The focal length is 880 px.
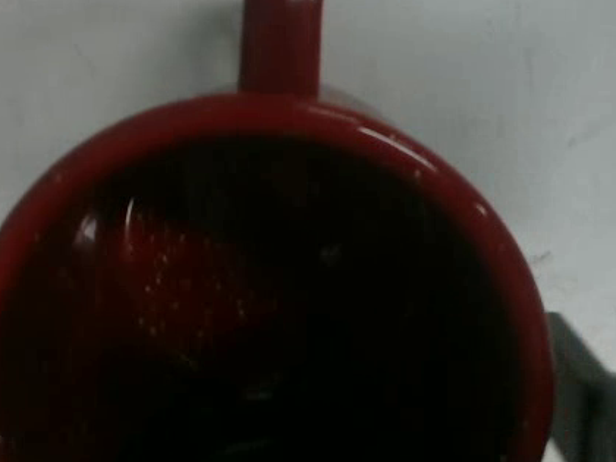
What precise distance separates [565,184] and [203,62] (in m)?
0.09

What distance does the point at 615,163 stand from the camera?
21.5 cm

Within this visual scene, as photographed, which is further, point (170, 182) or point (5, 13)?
point (5, 13)

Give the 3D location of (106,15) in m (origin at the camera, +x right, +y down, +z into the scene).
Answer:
(-0.047, -0.051, 0.206)

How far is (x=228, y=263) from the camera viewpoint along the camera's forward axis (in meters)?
0.19

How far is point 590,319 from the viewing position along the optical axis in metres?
0.23

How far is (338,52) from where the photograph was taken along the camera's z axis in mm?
209

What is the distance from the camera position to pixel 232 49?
0.21 metres

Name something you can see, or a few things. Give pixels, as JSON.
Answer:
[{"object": "red mug", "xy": [254, 314]}]

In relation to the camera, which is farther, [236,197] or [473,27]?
[473,27]

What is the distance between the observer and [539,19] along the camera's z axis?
20.9cm

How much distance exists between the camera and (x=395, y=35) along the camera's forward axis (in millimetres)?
208

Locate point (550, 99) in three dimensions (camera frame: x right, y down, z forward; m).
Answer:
(0.058, -0.032, 0.213)

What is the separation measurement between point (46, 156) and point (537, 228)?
0.12 metres

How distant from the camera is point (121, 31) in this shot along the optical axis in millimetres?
207

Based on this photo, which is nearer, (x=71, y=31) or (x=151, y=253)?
(x=151, y=253)

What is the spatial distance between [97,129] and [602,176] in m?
0.12

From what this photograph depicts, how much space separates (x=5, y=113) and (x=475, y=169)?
0.377 ft
